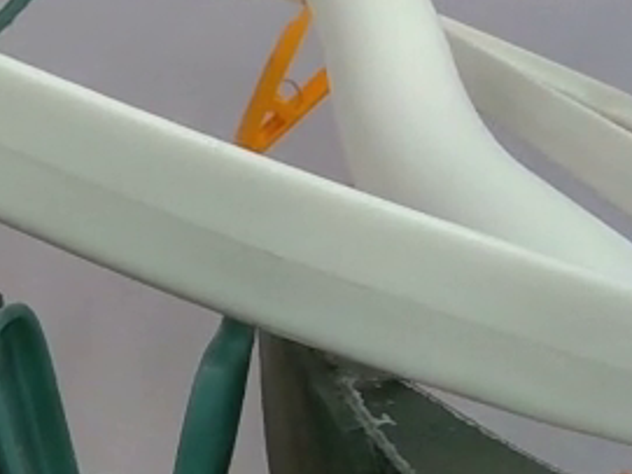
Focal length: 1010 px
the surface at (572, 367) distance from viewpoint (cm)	10.5
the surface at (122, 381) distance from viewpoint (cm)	63.1
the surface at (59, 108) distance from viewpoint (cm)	9.7
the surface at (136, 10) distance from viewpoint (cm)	55.4
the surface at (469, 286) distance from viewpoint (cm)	10.1
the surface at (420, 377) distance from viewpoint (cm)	10.4
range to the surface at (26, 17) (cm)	56.0
